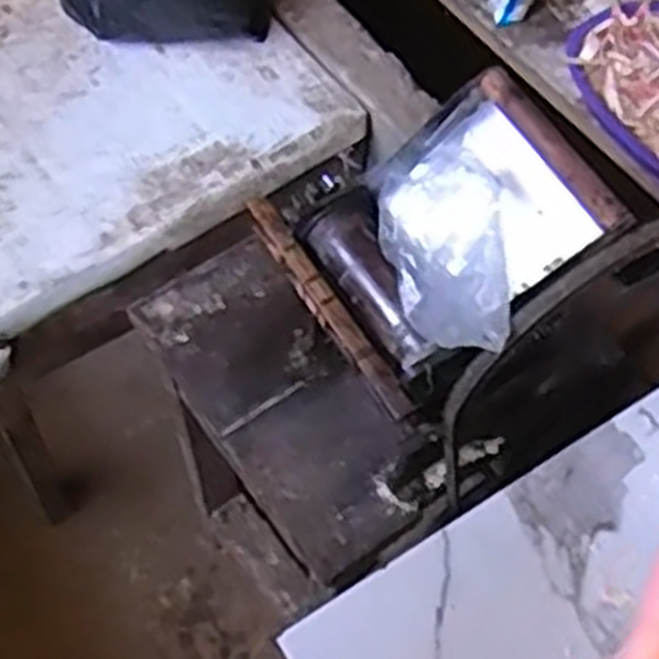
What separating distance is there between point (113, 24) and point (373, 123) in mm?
337

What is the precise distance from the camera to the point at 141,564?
1544 millimetres

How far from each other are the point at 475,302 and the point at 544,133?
0.531 feet

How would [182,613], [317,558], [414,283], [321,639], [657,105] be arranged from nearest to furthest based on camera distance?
1. [321,639]
2. [414,283]
3. [317,558]
4. [657,105]
5. [182,613]

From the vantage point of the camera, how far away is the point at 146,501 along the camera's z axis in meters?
1.564

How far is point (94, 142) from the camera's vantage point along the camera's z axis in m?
1.169

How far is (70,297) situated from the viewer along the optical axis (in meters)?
1.106

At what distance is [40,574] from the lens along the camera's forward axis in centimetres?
153.8

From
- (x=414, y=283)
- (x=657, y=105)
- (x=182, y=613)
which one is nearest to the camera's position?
(x=414, y=283)

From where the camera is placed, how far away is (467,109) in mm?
827

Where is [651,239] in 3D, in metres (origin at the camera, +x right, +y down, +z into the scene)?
(0.218, -0.061, 0.690)

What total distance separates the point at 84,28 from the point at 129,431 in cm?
65.6

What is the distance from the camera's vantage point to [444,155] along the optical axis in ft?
2.763

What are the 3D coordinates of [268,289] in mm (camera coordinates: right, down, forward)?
(-64, -42, 1069)

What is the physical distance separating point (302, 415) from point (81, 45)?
0.576 meters

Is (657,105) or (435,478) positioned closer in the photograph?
(435,478)

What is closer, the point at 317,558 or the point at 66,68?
the point at 317,558

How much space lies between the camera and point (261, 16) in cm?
131.4

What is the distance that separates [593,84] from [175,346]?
555mm

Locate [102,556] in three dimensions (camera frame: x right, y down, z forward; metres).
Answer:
(-0.342, 0.341, 1.543)

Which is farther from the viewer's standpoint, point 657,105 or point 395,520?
point 657,105

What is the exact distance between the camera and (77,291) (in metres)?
1.108

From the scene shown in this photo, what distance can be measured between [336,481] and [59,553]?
2.438ft
